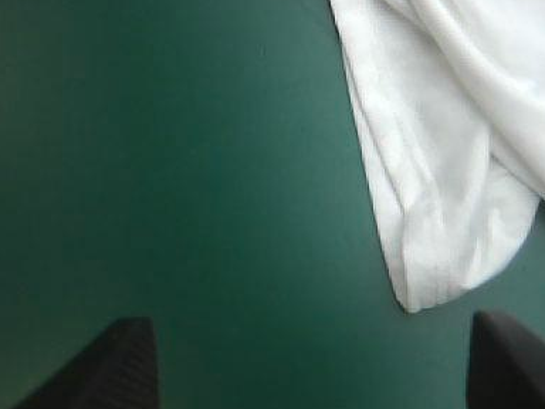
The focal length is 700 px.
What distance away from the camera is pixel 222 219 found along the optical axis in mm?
372

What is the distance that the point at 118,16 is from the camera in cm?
39.5

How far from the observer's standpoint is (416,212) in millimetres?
352

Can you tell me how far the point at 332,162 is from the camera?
14.57 inches

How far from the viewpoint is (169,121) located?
38.3 cm

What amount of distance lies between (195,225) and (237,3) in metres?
0.13

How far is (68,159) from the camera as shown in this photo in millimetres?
386

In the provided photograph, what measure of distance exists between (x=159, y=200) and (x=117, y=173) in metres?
0.03

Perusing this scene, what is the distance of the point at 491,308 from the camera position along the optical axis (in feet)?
1.15

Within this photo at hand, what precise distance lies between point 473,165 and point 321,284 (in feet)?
0.32

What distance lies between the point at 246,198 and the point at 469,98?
129 millimetres

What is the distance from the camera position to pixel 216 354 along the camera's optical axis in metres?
0.36

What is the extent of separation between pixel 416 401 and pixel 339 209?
0.10m

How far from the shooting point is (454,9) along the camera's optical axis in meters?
0.37

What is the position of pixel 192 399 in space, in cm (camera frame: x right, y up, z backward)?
(-4.0, -9.8, -36.1)

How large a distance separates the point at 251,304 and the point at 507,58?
18.5 centimetres

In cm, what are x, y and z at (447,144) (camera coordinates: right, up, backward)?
(9.1, 3.1, -36.1)

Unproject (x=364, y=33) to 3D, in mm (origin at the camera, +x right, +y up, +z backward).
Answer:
(49, 92, -374)
